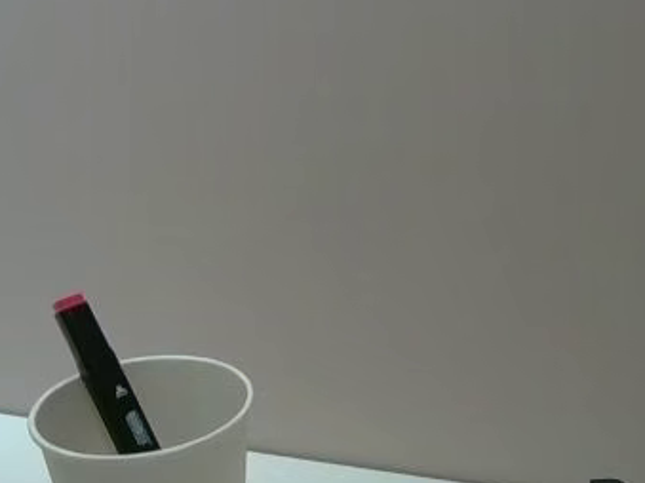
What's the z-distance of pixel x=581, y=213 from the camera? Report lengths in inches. 14.7 in
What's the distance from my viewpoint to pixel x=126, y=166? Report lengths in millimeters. 461 mm
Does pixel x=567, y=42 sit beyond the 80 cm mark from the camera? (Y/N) N
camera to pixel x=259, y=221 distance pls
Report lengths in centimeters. 44.2 cm
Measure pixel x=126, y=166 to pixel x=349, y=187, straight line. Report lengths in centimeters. 13.7 cm
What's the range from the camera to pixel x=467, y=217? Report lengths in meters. 0.396 m
